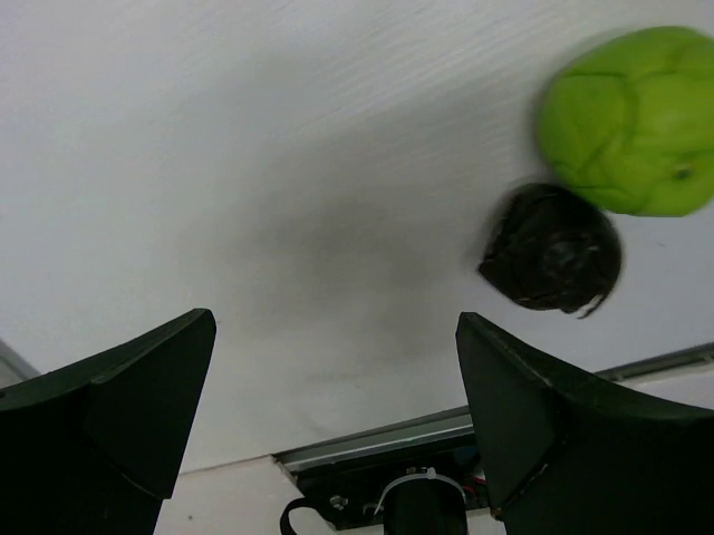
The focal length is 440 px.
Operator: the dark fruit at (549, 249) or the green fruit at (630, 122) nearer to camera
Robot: The green fruit.
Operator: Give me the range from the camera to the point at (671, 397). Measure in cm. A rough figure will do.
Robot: 28cm.
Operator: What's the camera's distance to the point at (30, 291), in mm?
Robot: 274mm.
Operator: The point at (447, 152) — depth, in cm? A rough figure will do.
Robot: 21cm.
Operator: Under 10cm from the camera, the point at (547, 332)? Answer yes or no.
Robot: No.
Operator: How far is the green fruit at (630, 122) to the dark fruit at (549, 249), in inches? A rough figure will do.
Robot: 2in.
